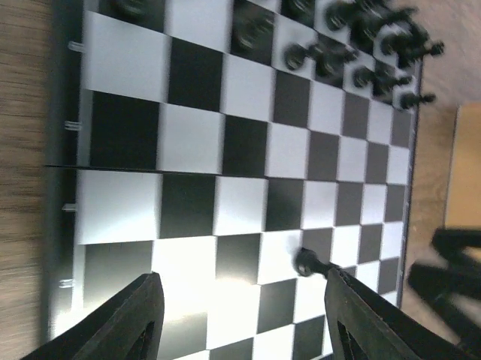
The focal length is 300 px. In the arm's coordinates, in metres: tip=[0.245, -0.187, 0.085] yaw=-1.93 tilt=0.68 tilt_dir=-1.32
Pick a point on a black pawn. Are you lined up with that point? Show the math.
Black pawn: at (409, 99)
Going straight down, the gripper lands at: (177, 246)
Offset right in the picture ≈ 0.201 m
Offset up in the picture ≈ 0.093 m
Picture right, in the arm's axes = (cos(yaw), sin(yaw)) = (cos(-1.93), sin(-1.93)) = (-0.352, -0.936)
Picture up, in the arm's axes = (-sin(yaw), cos(yaw)) = (0.936, -0.352)
Move = offset right · picture right + offset up · picture up = 0.201 · (-0.352, -0.936) + 0.093 · (0.936, -0.352) = (0.016, -0.221) m
Target = tip + move = (0.245, -0.187) + (0.016, -0.221) = (0.261, -0.408) m
Distance to move = √(0.016² + (-0.221)²) = 0.222 m
Lined up (within 0.02 m)? 0.222 ≥ 0.02, so no
